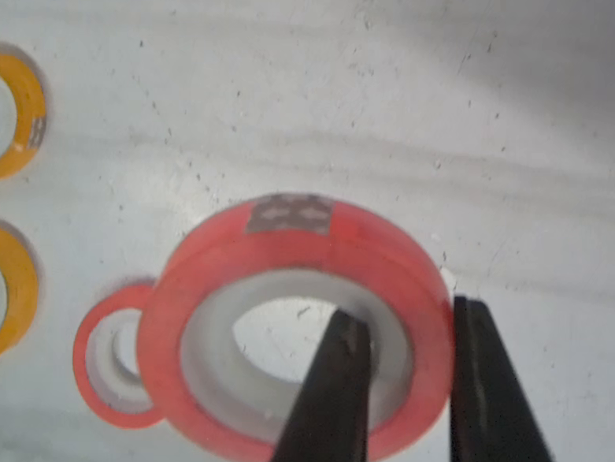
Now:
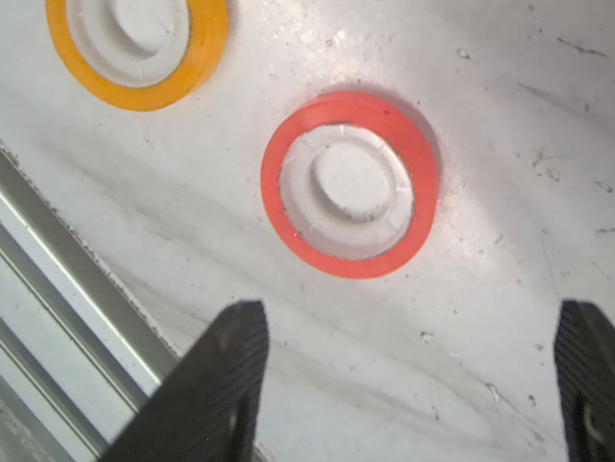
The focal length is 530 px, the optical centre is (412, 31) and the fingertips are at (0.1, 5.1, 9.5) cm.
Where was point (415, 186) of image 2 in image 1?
[172, 332]
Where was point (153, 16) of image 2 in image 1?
out of view
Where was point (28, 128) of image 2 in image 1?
out of view
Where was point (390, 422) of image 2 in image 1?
out of view
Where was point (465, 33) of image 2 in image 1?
[177, 220]
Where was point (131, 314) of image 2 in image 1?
out of view
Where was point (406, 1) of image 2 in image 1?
[138, 215]
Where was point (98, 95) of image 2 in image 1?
out of view
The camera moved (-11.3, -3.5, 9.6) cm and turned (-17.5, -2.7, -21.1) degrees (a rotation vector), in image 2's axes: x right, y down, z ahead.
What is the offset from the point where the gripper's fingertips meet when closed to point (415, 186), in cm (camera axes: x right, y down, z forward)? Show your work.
In image 1: (172, 332)
Lens distortion: small
With the camera's turn undone = (172, 332) rotated by (17.5, 2.7, 21.1) degrees = (167, 57)
Disparity in x = 167 − 415 = -248 px
Pixels from centre = 167 − 412 = -245 px
Depth = (focal length × move right − pixels from centre × move ahead) / disparity = (530 × (-11.3) − (-245) × 9.6) / (-248) = (-5989 − (-2352)) / (-248) = -3637 / (-248) = 14.7 cm
Right of the camera ≈ 0.1 cm
Down from the camera ≈ 4.0 cm
Offset = (right, down, depth) − fingertips = (0.1, 4.0, 14.7) − (0.1, 5.1, 9.5) = (0.0, -1.1, 5.2) cm
Is that point where the fingertips would close? no
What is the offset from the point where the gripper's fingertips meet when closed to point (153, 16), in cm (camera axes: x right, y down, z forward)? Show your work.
In image 1: out of view, so can't triangulate
Depth by eye ≈ 16.1 cm
Right of the camera = (x − centre x) × depth / focal length = (153 − 412) × 16.1 / 530 = -7.9 cm
Down from the camera = (y − centre y) × depth / focal length = (16 − 31) × 16.1 / 530 = -0.5 cm
Offset = (right, down, depth) − fingertips = (-7.9, -0.5, 16.1) − (0.1, 5.1, 9.5) = (-8.0, -5.6, 6.6) cm
Is that point where the fingertips would close? no
